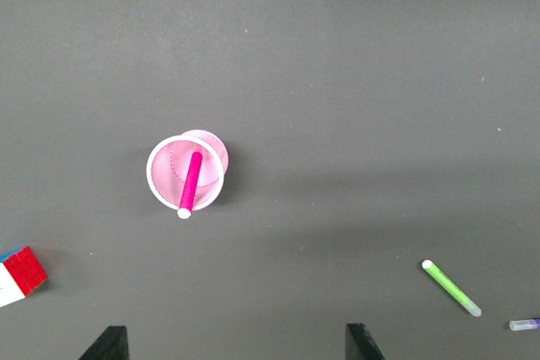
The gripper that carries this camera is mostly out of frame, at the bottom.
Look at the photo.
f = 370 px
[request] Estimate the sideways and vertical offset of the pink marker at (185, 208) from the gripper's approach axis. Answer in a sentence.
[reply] The sideways and vertical offset from the gripper's axis to the pink marker at (185, 208) is 7.7 centimeters left and 3.9 centimeters up.
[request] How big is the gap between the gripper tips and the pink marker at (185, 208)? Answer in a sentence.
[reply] Measured from the fingertips, the pink marker at (185, 208) is 28.0 centimeters away.
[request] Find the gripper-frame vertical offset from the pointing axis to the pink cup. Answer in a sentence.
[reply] The up/down move of the end effector in its own frame that lines it up with the pink cup is 9.3 centimeters up.
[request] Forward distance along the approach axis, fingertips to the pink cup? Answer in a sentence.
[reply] The pink cup lies ahead of the gripper tips, along the gripper axis, by 35.3 centimeters.
